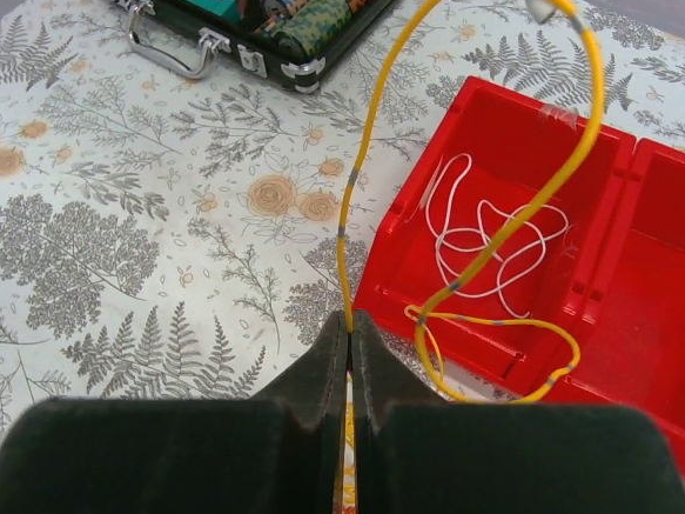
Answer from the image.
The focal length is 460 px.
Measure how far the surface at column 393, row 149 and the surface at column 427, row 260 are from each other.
Around 10.9 centimeters.
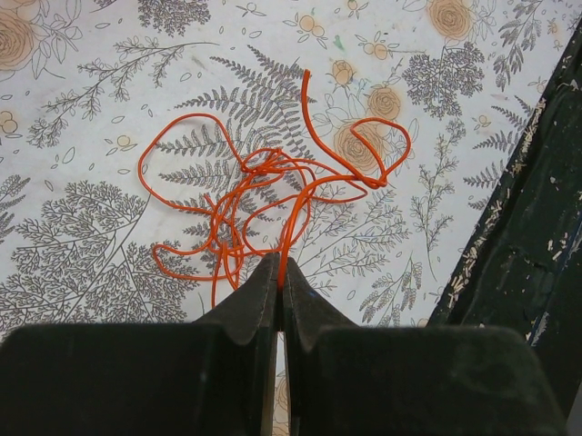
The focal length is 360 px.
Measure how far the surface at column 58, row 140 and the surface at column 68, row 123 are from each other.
Around 1.2 centimeters.
